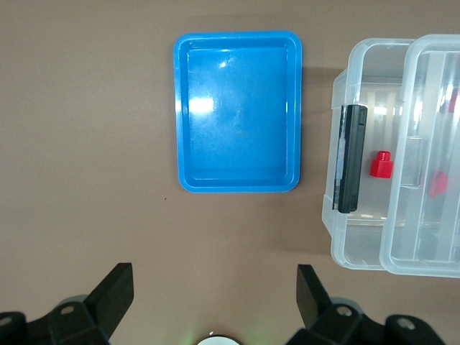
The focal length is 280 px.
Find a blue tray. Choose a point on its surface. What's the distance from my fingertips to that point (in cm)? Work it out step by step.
Where the fingertips would meet: pixel (214, 280), depth ≈ 16.4 cm
Blue tray: pixel (238, 79), depth ≈ 60.0 cm
Ahead = object depth − fingertip depth = 60.0 − 16.4 = 43.6 cm
Right of the fingertips ≈ 2.5 cm
Down from the fingertips ≈ -27.0 cm
Distance = √(ahead² + right² + down²) = √(43.6² + 2.5² + (-27.0)²) = 51.3 cm
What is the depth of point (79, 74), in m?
0.61
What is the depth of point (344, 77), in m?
0.54
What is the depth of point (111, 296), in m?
0.12
